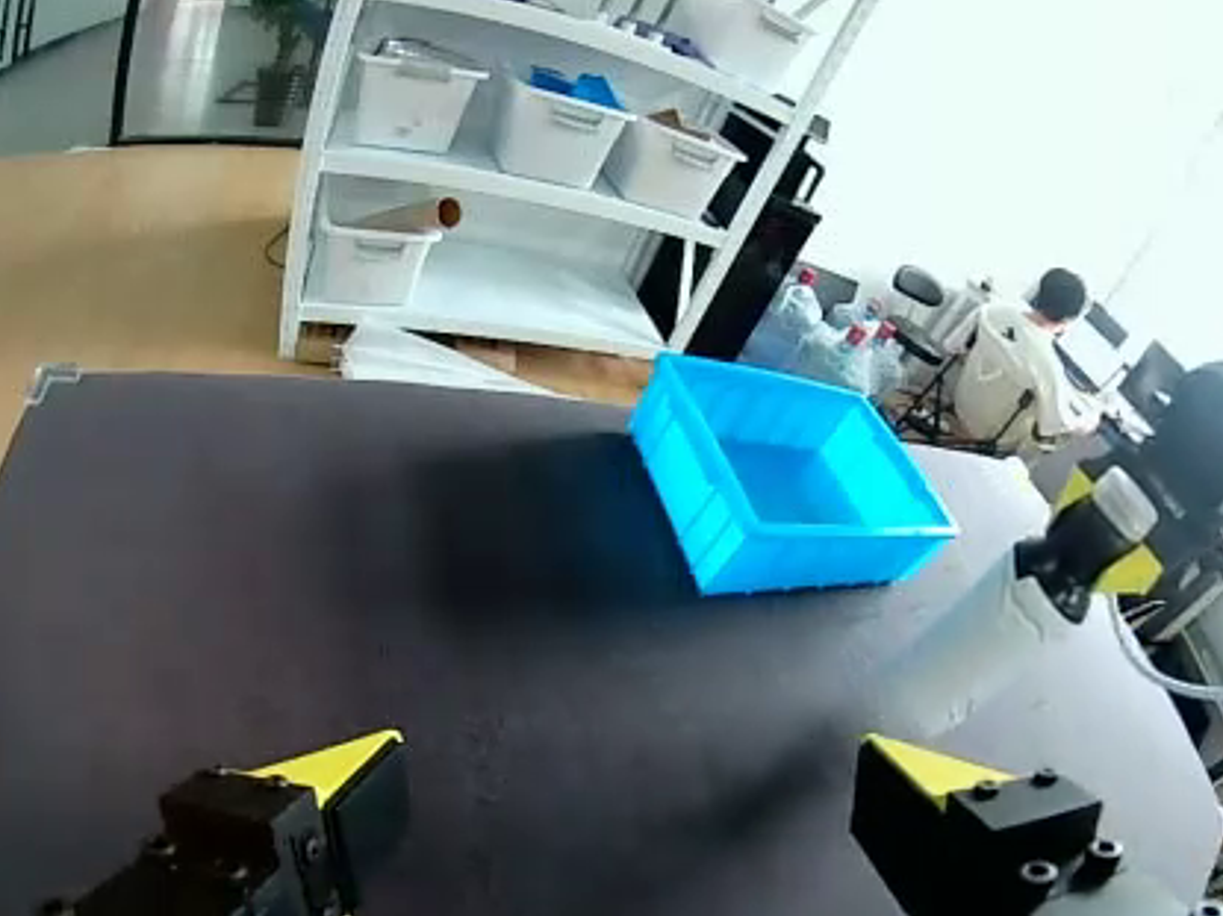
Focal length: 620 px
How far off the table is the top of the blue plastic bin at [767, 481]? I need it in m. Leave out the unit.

0.073

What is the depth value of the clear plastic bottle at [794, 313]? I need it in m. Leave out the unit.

1.991

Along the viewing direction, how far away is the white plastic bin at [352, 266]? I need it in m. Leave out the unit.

1.314

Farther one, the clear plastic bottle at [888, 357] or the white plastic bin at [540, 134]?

clear plastic bottle

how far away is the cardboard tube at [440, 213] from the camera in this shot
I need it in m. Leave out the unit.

1.315

